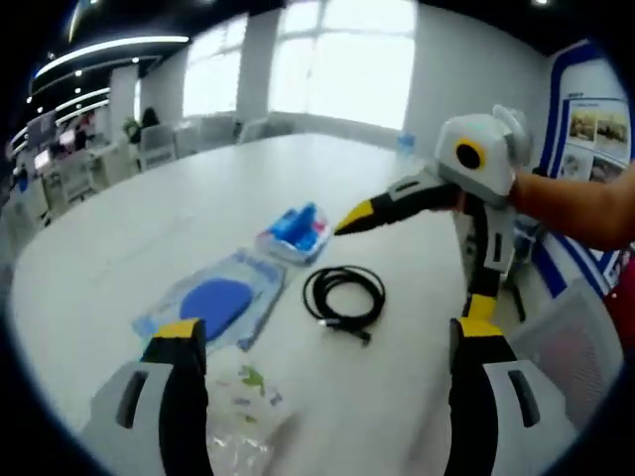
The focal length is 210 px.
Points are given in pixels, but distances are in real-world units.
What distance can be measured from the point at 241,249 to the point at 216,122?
8.060 feet

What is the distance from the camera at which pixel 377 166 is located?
1012 mm

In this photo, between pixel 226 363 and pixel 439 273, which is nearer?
pixel 226 363

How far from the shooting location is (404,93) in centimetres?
174.8

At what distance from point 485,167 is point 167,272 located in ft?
1.39

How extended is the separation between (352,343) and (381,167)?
0.94 metres

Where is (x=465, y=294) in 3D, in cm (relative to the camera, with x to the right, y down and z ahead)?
(25.5, 11.1, 31.2)

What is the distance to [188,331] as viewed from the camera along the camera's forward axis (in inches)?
3.02

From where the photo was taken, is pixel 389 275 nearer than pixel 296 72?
Yes

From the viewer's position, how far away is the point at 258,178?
0.65 meters

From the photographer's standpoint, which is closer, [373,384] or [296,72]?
[373,384]

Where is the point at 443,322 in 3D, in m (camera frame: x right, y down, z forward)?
(0.174, 0.134, 0.259)

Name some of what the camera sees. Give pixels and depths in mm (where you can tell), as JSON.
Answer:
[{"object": "blue round disc", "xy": [216, 299], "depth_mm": 236}, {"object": "blue packet", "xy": [295, 228], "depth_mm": 375}, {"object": "worktop", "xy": [119, 258]}, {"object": "coiled black cable", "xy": [344, 296]}]

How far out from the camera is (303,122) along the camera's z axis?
2.37 m

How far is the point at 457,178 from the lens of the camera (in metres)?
0.16

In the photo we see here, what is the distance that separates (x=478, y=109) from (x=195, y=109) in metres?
4.42

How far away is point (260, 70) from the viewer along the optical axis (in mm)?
2185

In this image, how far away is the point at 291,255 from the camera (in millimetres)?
332
